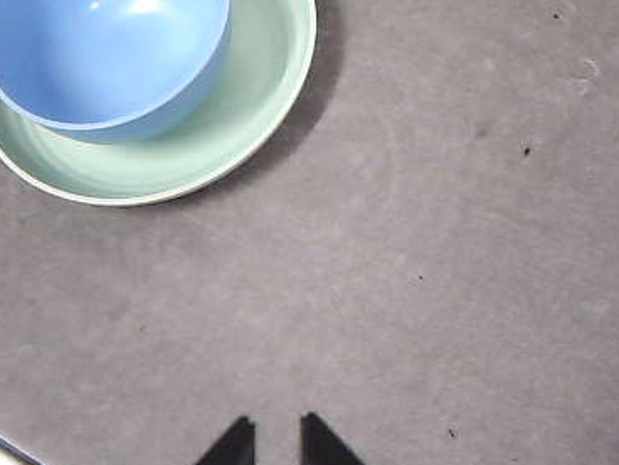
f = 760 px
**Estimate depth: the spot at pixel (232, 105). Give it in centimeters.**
41.7 cm

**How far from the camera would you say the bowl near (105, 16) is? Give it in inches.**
17.3 in

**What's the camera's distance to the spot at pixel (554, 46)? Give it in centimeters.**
41.4 cm

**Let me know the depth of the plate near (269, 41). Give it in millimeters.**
427 mm

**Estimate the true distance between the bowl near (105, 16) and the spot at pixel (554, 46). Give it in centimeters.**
25.0 cm

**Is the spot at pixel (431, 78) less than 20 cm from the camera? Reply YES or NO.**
NO

